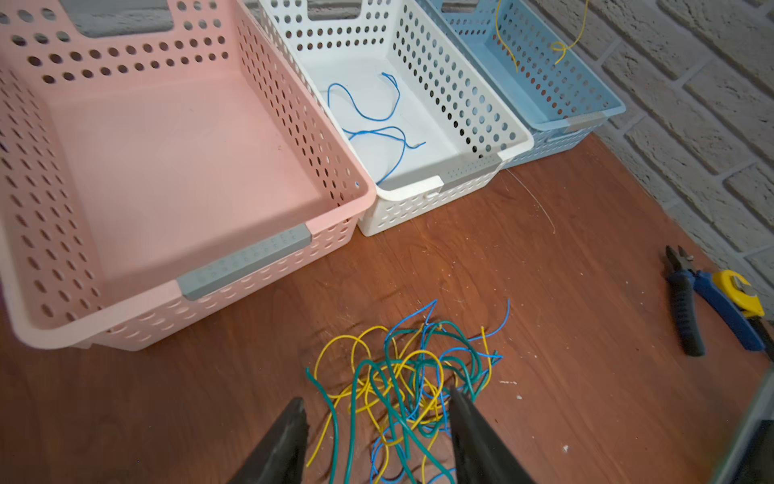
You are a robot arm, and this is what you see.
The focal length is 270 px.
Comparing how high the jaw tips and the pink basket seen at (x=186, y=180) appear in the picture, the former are lower.
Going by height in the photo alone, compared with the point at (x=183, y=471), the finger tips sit higher.
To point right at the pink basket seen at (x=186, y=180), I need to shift 19.2 centimeters to the left and 2.3 centimeters up.
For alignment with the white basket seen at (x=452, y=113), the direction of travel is right.
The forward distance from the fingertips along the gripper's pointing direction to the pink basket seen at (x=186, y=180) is 20.5 centimeters.
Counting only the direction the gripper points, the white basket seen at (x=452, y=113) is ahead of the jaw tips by 34.8 centimeters.
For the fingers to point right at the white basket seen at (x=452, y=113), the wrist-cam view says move up.
